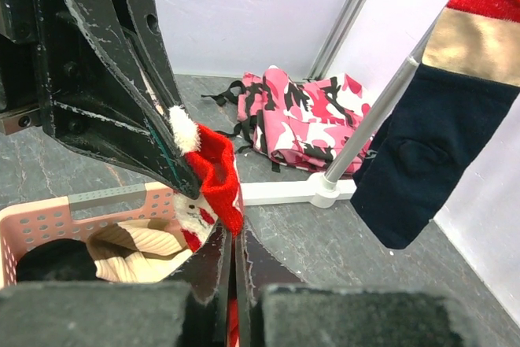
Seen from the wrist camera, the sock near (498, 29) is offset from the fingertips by 182 mm right.
